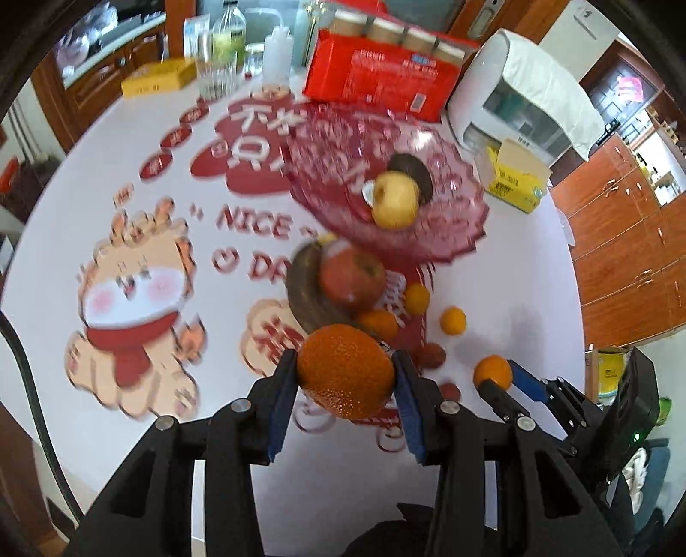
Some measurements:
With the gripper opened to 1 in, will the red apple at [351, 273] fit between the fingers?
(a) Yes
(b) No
b

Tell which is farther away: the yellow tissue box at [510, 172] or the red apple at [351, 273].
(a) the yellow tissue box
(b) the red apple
a

